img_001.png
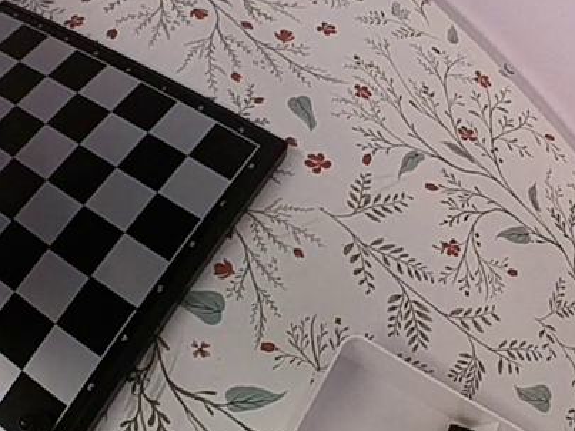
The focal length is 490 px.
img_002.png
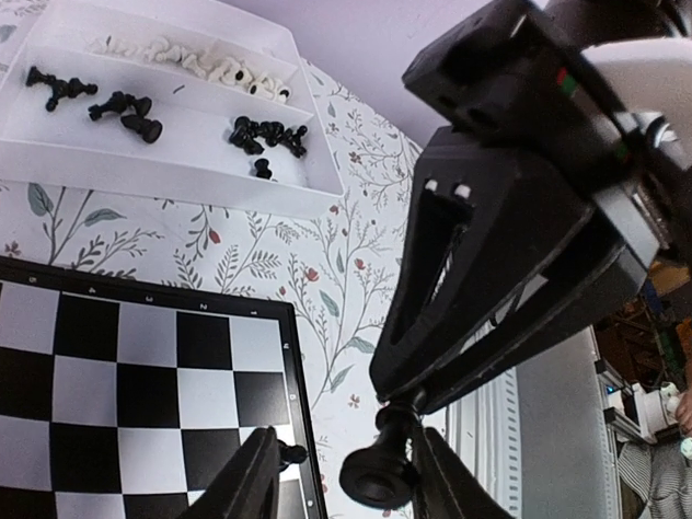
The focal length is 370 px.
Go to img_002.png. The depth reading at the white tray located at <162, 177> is 8.2 inches.
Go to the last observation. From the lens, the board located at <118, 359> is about 6.0 inches away.
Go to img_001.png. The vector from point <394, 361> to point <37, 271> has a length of 7.9 inches.
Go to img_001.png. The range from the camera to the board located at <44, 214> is 10.3 inches.
